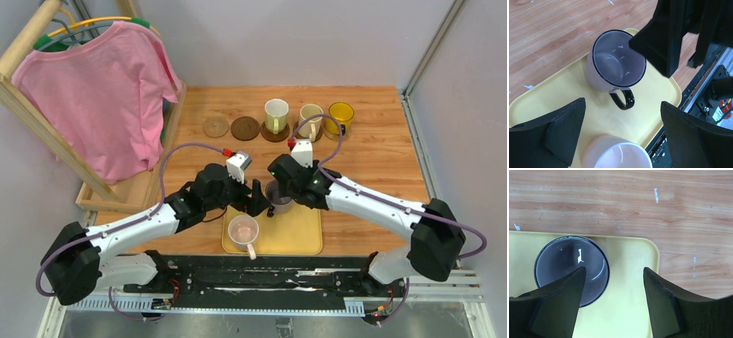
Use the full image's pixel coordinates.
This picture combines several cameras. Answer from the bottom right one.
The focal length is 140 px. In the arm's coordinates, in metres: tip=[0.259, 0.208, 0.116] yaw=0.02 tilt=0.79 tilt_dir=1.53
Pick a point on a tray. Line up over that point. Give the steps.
Tray: pixel (629, 289)
Where the gripper would land: (613, 259)
Offset right in the image ≈ 0.032 m
Offset up in the image ≈ -0.057 m
Image right, in the arm's axes = (cos(yaw), sin(yaw)) = (cos(0.02), sin(0.02)) = (1.000, 0.020)
Image up, in the arm's axes = (-sin(yaw), cos(yaw)) = (-0.020, 1.000)
Move = offset right × image right + offset up × image up = 0.032 × (1.000, 0.020) + (-0.057) × (-0.020, 1.000) = (0.033, -0.056) m
Goal = tip + move = (0.259, 0.208) + (0.033, -0.056) = (0.292, 0.152) m
Distance to move = √(0.033² + (-0.056)²) = 0.065 m
Already lined up (within 0.02 m)? 0.065 ≥ 0.02, so no
